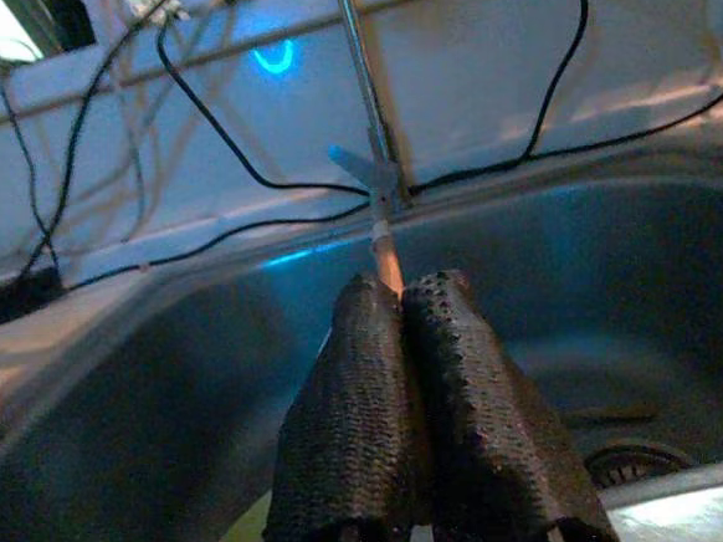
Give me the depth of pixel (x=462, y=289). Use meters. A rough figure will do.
0.09

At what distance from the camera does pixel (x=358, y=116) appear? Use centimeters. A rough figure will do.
53

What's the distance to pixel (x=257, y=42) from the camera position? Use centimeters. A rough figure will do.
50

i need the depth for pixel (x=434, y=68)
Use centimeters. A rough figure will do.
52

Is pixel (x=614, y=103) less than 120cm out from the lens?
Yep

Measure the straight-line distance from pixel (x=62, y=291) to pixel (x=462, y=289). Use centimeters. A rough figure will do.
61

